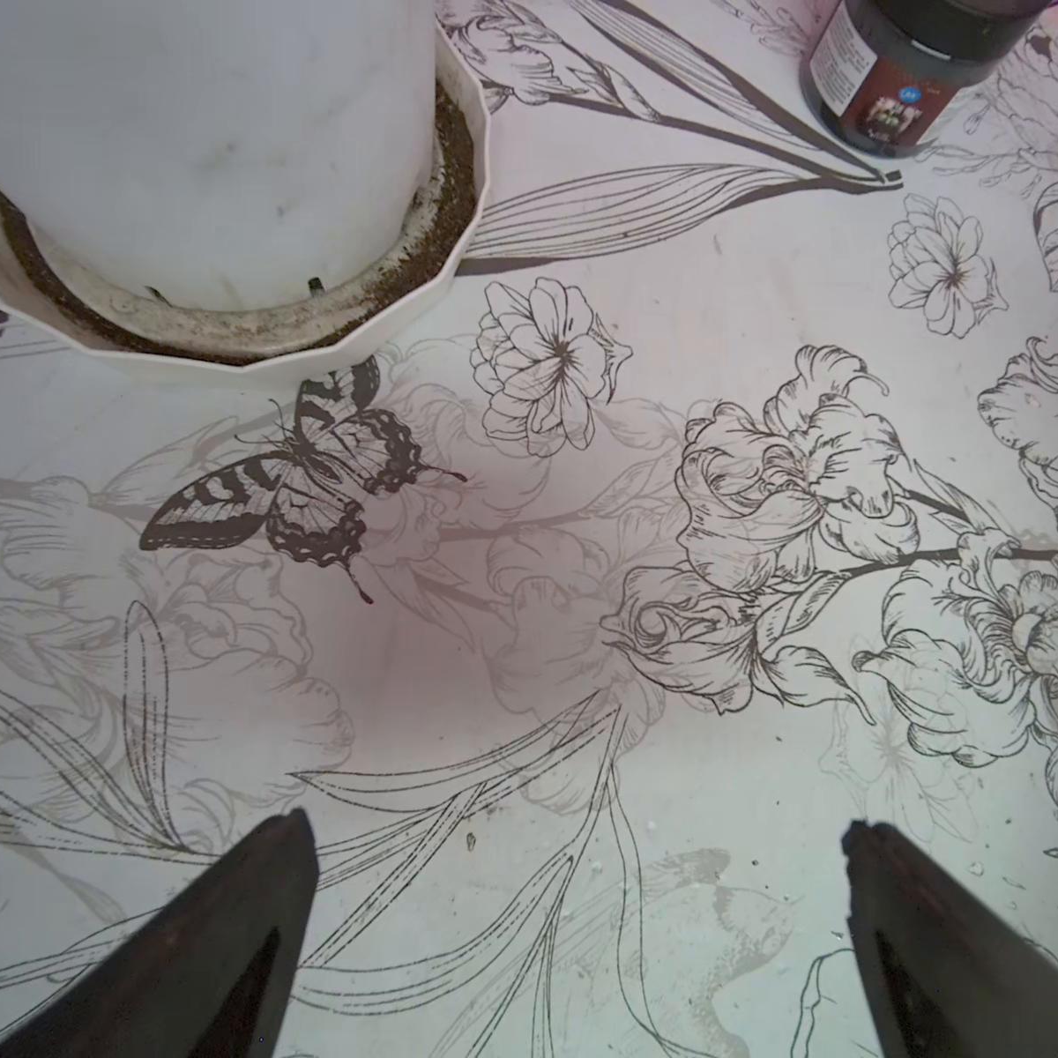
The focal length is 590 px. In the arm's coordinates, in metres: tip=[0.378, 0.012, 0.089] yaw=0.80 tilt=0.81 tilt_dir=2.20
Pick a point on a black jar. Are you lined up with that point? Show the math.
Black jar: pixel (895, 56)
Spot straight below the gripper: (536, 802)
Error right in the picture: about 0.127 m
Error up in the picture: about 0.245 m
Picture right, in the arm's axes = (cos(yaw), sin(yaw)) = (cos(0.80), sin(0.80)) = (0.697, 0.717)
Picture up, in the arm's axes = (-sin(yaw), cos(yaw)) = (-0.717, 0.697)
Move = error right * picture right + error up * picture up = 0.127 * (0.697, 0.717) + 0.245 * (-0.717, 0.697) = (-0.087, 0.262) m
Target = tip + move = (0.378, 0.012) + (-0.087, 0.262) = (0.291, 0.274) m
Length of the move = sqrt((-0.087)^2 + 0.262^2) = 0.276 m
Lined up (within 0.02 m)? 0.276 >= 0.02, so no
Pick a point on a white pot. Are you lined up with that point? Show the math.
White pot: pixel (207, 141)
Spot straight below the gripper: (536, 802)
Error right in the picture: about -0.084 m
Error up in the picture: about 0.135 m
Picture right, in the arm's axes = (cos(yaw), sin(yaw)) = (cos(0.80), sin(0.80)) = (0.697, 0.717)
Picture up, in the arm's axes = (-sin(yaw), cos(yaw)) = (-0.717, 0.697)
Move = error right * picture right + error up * picture up = -0.084 * (0.697, 0.717) + 0.135 * (-0.717, 0.697) = (-0.155, 0.034) m
Target = tip + move = (0.378, 0.012) + (-0.155, 0.034) = (0.223, 0.046) m
Length of the move = sqrt((-0.155)^2 + 0.034^2) = 0.159 m
Lined up (within 0.02 m)? 0.159 >= 0.02, so no
